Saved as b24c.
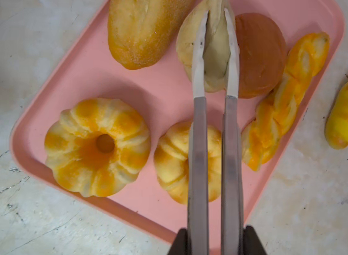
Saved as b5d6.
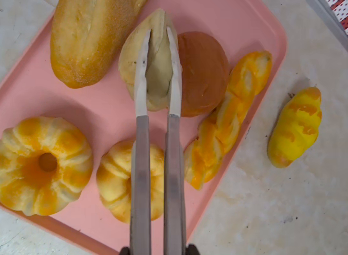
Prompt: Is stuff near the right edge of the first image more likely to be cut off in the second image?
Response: no

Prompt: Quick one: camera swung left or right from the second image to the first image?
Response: left

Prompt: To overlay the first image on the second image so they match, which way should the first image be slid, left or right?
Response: left

